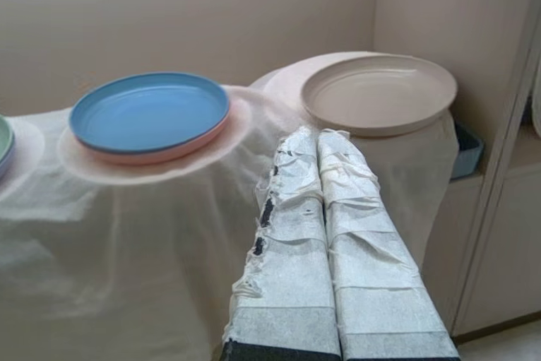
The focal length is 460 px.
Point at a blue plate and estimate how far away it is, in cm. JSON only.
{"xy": [150, 111], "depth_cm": 61.0}
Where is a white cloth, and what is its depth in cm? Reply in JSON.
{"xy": [42, 302], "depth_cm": 46.9}
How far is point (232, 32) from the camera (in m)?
0.78
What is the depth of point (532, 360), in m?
0.82
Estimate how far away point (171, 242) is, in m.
0.51
